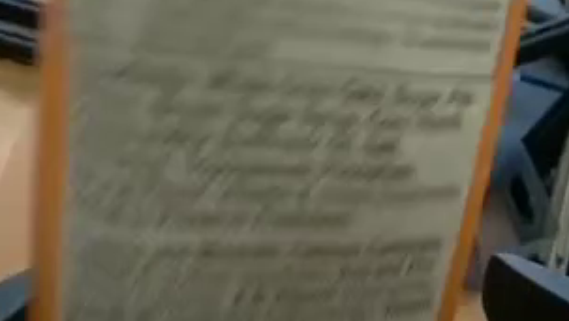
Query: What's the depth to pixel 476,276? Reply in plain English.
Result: Pixel 476,276 has a depth from the camera of 52.8 cm.
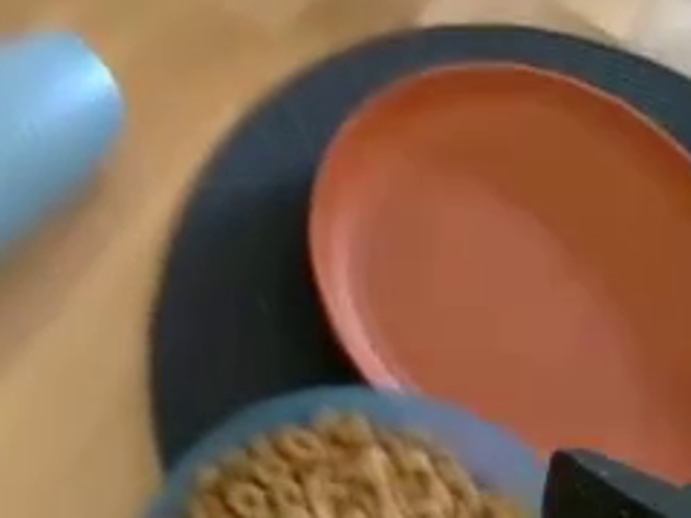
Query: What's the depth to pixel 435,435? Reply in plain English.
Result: Pixel 435,435 has a depth from the camera of 32.2 cm.
